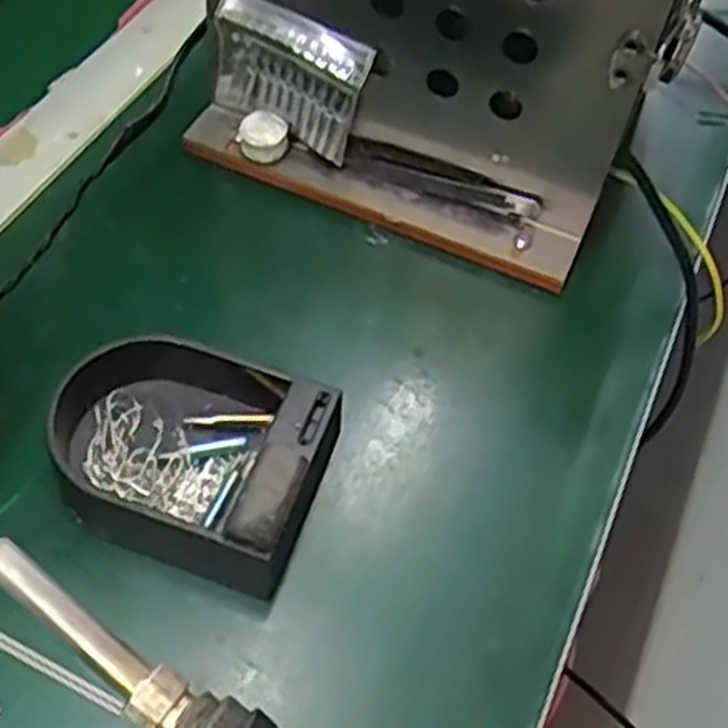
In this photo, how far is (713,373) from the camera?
1675 mm

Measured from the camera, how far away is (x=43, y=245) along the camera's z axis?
0.435 m

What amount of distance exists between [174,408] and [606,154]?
212mm

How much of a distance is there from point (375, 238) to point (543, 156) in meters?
0.087

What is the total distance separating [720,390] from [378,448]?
146.5cm

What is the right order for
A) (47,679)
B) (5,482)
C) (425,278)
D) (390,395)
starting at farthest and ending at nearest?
1. (425,278)
2. (390,395)
3. (5,482)
4. (47,679)

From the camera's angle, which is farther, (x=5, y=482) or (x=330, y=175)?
(x=330, y=175)

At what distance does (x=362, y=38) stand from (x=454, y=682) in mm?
268

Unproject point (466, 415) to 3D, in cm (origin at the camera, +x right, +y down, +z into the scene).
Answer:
(4.2, 2.1, 40.6)

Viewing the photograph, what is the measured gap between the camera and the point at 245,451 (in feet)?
1.249

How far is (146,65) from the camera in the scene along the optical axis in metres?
0.514

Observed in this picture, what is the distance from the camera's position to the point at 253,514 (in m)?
0.333

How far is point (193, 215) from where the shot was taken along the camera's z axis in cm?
46.4

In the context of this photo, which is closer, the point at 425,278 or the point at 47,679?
the point at 47,679

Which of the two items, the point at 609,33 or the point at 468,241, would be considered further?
the point at 468,241

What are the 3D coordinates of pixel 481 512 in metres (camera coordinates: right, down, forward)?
(0.045, 0.057, 0.381)

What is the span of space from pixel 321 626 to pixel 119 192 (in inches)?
8.99

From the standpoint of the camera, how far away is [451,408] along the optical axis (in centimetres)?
40.7

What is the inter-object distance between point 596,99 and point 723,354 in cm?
138.1

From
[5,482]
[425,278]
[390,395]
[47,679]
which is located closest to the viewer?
[47,679]

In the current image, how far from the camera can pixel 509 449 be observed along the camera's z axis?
1.305 ft

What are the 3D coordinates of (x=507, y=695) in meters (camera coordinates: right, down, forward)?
(0.050, 0.115, 0.346)

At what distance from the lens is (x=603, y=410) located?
424 millimetres
